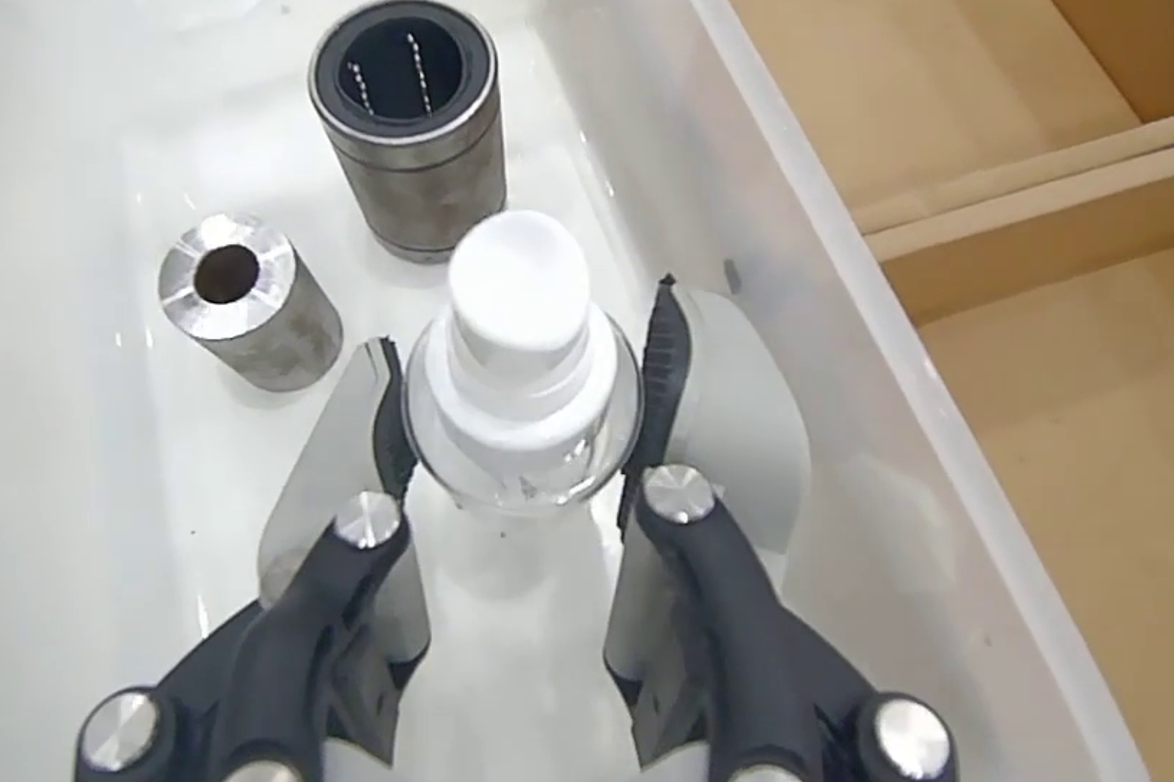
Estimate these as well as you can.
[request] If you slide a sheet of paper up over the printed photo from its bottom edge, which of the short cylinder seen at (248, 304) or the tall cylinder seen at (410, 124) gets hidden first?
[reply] the short cylinder
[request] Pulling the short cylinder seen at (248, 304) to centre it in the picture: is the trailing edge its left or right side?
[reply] left
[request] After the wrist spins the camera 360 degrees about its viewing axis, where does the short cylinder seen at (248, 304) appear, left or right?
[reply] left
